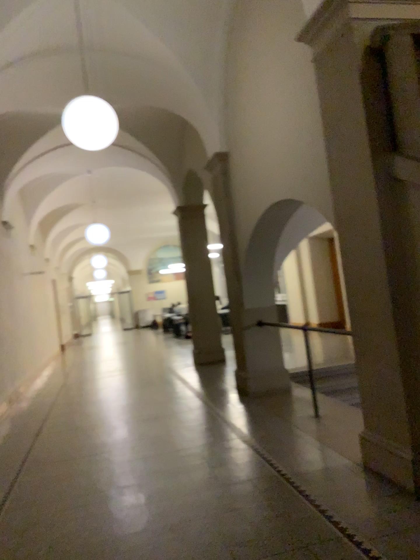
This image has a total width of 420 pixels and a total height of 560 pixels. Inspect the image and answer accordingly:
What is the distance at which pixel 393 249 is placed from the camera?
2955mm

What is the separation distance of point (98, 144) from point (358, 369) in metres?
3.12

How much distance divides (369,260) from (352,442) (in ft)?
5.88

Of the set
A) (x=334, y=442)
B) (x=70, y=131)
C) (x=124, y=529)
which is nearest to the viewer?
(x=124, y=529)

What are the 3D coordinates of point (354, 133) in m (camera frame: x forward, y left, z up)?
(3.16, -0.98, 0.95)

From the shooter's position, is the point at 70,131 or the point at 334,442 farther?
the point at 70,131

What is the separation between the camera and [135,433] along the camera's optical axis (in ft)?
16.3

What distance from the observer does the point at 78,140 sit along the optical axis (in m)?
4.43

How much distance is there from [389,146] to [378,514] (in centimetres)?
225

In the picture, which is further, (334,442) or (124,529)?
(334,442)

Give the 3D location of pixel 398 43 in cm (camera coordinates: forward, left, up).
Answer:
(292, -118, 143)

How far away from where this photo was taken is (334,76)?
3371 mm

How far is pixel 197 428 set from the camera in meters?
4.91

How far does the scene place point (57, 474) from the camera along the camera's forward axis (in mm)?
4039

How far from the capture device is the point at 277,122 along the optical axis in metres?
4.75

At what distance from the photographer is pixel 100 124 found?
4445 millimetres

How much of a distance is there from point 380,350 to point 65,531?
2.39m

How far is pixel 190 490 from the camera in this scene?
343 cm

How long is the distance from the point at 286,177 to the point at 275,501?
9.67 feet

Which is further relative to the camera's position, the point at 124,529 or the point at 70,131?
the point at 70,131

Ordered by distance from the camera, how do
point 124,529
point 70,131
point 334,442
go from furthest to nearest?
point 70,131
point 334,442
point 124,529

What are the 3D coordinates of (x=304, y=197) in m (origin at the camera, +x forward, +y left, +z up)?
(4.39, -0.89, 0.72)

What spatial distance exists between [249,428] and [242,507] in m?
1.67
